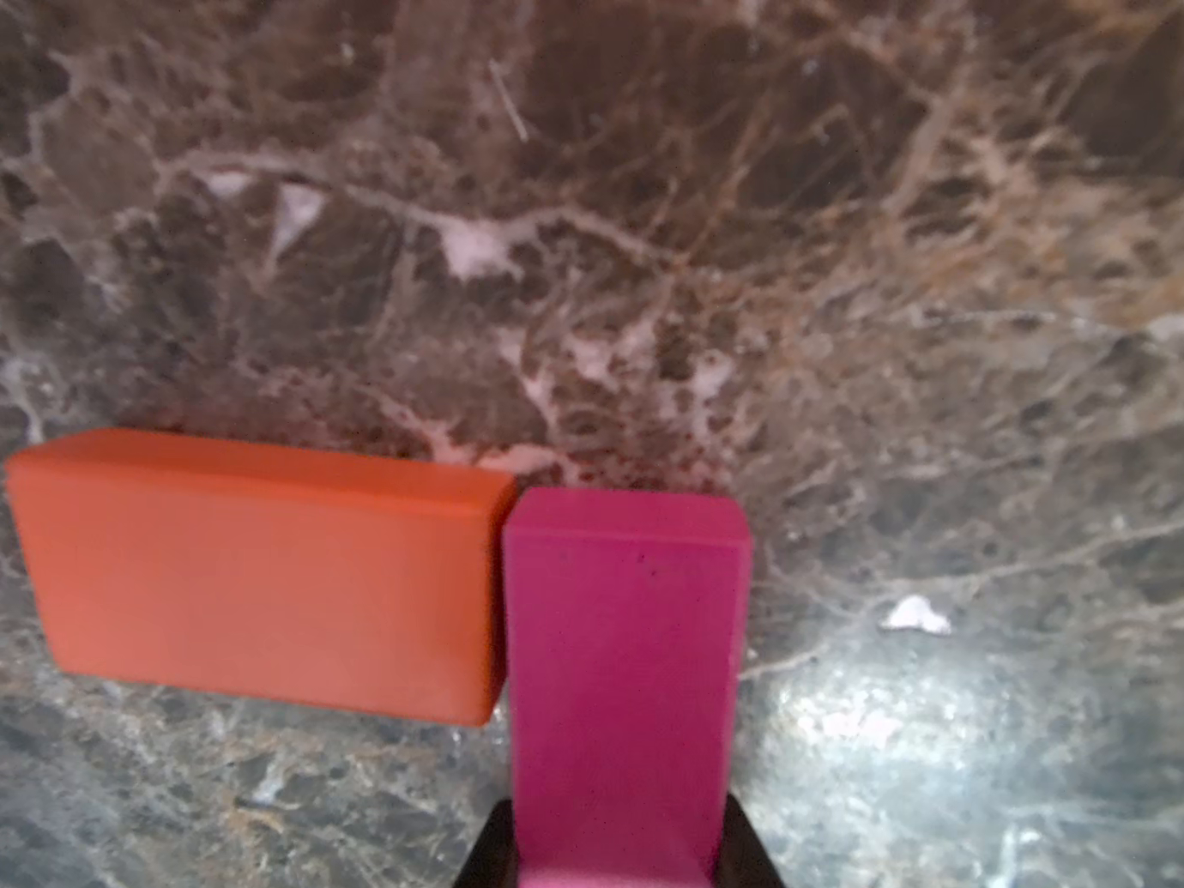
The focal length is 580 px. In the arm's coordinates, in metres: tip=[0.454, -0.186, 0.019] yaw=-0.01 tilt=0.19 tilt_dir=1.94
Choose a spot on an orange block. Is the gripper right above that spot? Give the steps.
Orange block: at (258, 570)
Where the gripper would land: (614, 826)
Error right in the picture ≈ -0.042 m
Error up in the picture ≈ 0.049 m
Picture right, in the arm's axes = (cos(yaw), sin(yaw)) = (cos(-0.01), sin(-0.01)) = (1.000, -0.010)
Picture up, in the arm's axes = (-sin(yaw), cos(yaw)) = (0.010, 1.000)
Move = error right * picture right + error up * picture up = -0.042 * (1.000, -0.010) + 0.049 * (0.010, 1.000) = (-0.042, 0.049) m
Target = tip + move = (0.454, -0.186) + (-0.042, 0.049) = (0.412, -0.137) m
Distance to move = sqrt((-0.042)^2 + 0.049^2) = 0.065 m
Lined up (within 0.02 m)? 0.065 >= 0.02, so no
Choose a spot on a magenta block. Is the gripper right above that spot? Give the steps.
Magenta block: at (624, 678)
Where the gripper would land: (614, 826)
Error right in the picture ≈ 0.003 m
Error up in the picture ≈ 0.036 m
Picture right, in the arm's axes = (cos(yaw), sin(yaw)) = (cos(-0.01), sin(-0.01)) = (1.000, -0.010)
Picture up, in the arm's axes = (-sin(yaw), cos(yaw)) = (0.010, 1.000)
Move = error right * picture right + error up * picture up = 0.003 * (1.000, -0.010) + 0.036 * (0.010, 1.000) = (0.003, 0.036) m
Target = tip + move = (0.454, -0.186) + (0.003, 0.036) = (0.457, -0.150) m
Distance to move = sqrt(0.003^2 + 0.036^2) = 0.036 m
Lined up (within 0.02 m)? 0.036 >= 0.02, so no
